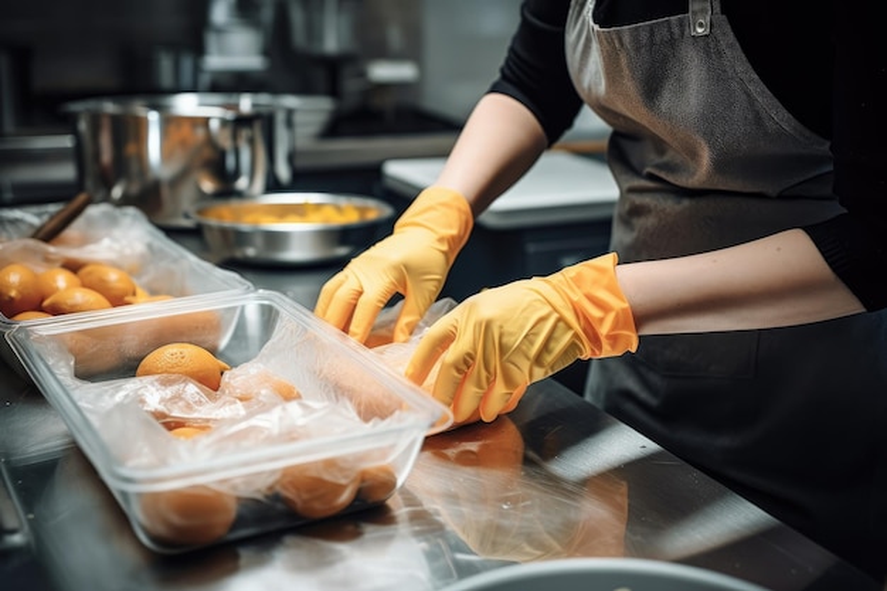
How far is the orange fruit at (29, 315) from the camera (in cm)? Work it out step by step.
Edge pixels: (11, 319), (50, 314)
Real size ≈ 4.8 cm
Apparent size = √((50 - 11)² + (319 - 314)²) = 39 px
Focal length ≈ 1000 px
Depth = focal length · real size / apparent size = 1000 · 4.8 / 39 = 123.1 cm
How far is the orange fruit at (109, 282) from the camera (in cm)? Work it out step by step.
Edge pixels: (85, 265), (133, 296)
Real size ≈ 7.7 cm
Apparent size = √((133 - 85)² + (296 - 265)²) = 57 px
Depth = focal length · real size / apparent size = 1000 · 7.7 / 57 = 135.1 cm
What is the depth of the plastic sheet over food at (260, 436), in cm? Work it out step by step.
Edge pixels: (9, 333), (450, 422)
Real size ≈ 40.2 cm
Apparent size = √((450 - 9)² + (422 - 333)²) = 450 px
Depth = focal length · real size / apparent size = 1000 · 40.2 / 450 = 89.3 cm
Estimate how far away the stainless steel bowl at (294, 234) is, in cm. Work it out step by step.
Edge pixels: (195, 214), (394, 214)
Real size ≈ 34.4 cm
Apparent size = 394 - 195 = 199 px
Depth = focal length · real size / apparent size = 1000 · 34.4 / 199 = 172.9 cm
